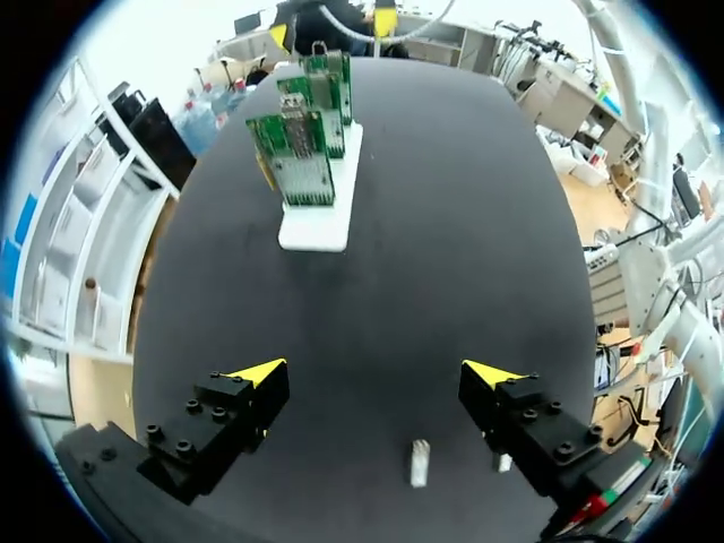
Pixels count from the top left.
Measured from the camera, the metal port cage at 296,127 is 14.6 cm away.
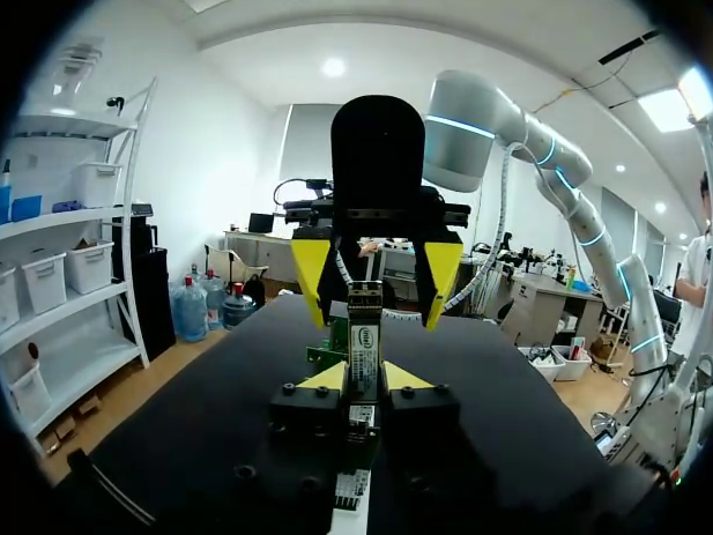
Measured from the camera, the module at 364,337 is 10.8 cm away.
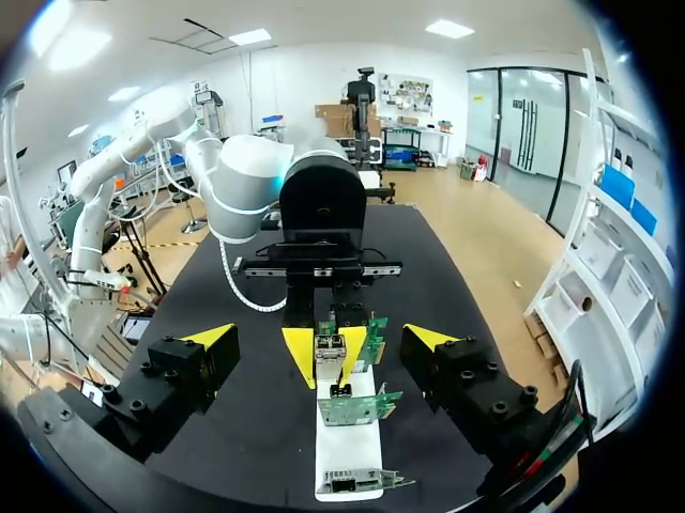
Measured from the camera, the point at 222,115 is 318.9 cm away.
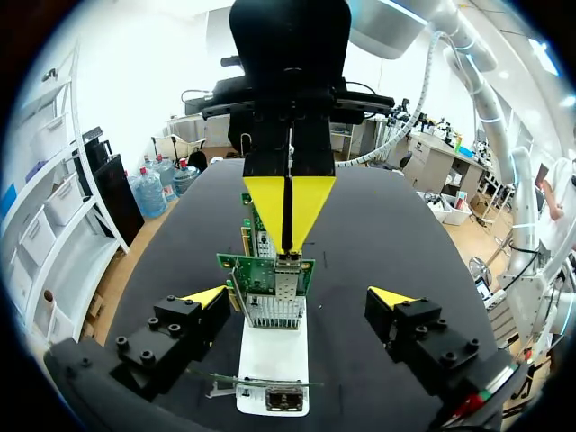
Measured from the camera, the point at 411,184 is 171.8 cm away.
